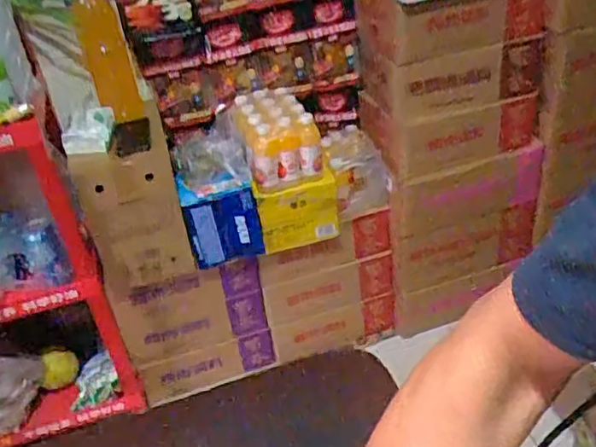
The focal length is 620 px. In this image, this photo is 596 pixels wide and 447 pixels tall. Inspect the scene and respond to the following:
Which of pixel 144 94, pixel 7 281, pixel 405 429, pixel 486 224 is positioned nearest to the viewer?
pixel 405 429

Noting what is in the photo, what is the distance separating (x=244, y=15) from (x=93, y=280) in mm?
743

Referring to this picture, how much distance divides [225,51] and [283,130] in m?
0.269

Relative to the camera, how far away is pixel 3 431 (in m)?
1.453

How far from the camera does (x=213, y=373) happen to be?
177.8 centimetres

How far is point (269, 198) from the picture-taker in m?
1.433

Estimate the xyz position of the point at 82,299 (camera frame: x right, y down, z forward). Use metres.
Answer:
(-0.518, 0.184, 1.487)

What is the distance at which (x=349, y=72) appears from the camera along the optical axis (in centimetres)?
158.3

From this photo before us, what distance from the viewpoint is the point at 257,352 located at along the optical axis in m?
1.768

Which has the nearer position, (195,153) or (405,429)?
(405,429)

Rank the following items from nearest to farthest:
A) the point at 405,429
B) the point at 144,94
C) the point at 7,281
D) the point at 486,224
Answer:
1. the point at 405,429
2. the point at 7,281
3. the point at 144,94
4. the point at 486,224

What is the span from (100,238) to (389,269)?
30.35 inches

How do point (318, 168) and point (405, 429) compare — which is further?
point (318, 168)

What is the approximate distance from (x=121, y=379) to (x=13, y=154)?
2.244 feet

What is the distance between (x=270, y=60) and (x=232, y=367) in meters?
0.884

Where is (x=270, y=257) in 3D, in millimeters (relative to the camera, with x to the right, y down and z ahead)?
(-71, 86, 1583)

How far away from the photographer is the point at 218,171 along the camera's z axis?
138.3 cm

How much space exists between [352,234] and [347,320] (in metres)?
0.302

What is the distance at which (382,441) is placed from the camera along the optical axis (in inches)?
15.45

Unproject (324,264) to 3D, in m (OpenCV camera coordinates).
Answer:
(0.072, 0.111, 1.659)

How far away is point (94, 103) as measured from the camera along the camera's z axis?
1433 mm

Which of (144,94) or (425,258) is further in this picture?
(425,258)

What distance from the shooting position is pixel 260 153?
54.11 inches
